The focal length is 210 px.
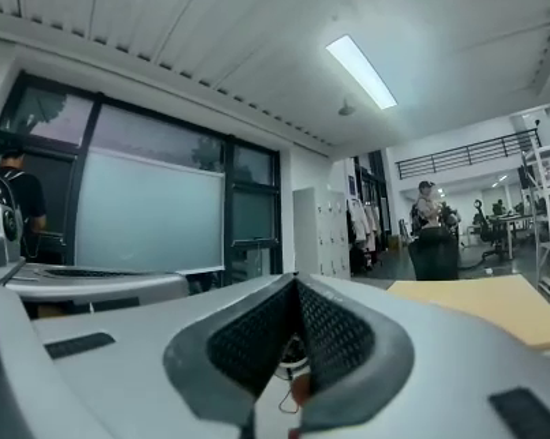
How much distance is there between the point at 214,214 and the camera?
2.550 m

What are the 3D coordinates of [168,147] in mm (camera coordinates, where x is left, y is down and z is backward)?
(1253, -777, -2175)

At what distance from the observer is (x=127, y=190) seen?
189.6cm

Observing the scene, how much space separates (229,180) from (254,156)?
0.639m

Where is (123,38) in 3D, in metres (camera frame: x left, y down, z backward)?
(1.403, -1.465, -1.161)

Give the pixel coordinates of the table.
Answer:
[493, 307]

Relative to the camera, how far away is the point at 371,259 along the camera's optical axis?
4.017 meters

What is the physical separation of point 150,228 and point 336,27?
2.574 m

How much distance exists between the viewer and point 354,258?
153.18 inches

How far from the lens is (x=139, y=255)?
6.536 ft

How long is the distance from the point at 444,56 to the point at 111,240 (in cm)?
376.2

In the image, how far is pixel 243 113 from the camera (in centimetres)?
231.6

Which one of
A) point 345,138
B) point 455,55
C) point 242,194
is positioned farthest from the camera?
point 345,138

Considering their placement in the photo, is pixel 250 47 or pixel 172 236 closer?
pixel 250 47

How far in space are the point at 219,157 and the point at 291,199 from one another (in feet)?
3.864

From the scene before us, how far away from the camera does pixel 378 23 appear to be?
3.040ft

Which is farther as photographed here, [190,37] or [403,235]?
[403,235]

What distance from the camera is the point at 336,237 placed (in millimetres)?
2968
